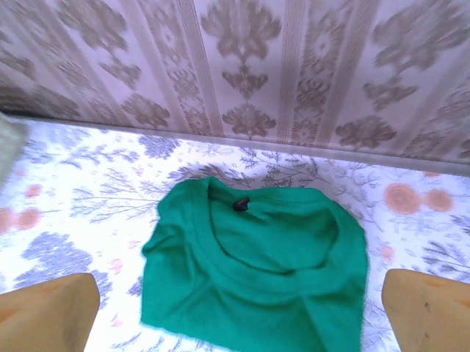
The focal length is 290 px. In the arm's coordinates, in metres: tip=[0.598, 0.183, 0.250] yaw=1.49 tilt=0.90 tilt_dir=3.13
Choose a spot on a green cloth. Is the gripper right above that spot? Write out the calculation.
Green cloth: at (268, 276)
Where the gripper would land: (257, 306)
Offset right in the image ≈ 0.011 m
Offset up in the image ≈ 0.024 m
Image right, in the arm's axes = (cos(yaw), sin(yaw)) = (cos(1.49), sin(1.49)) = (0.081, 0.997)
Image up, in the arm's axes = (-sin(yaw), cos(yaw)) = (-0.997, 0.081)
Move = offset right × image right + offset up × image up = 0.011 × (0.081, 0.997) + 0.024 × (-0.997, 0.081) = (-0.023, 0.013) m
Goal = tip + move = (0.598, 0.183) + (-0.023, 0.013) = (0.575, 0.196) m
Length of the move = √((-0.023)² + 0.013²) = 0.026 m
Lined up (within 0.02 m)? 0.026 ≥ 0.02, so no
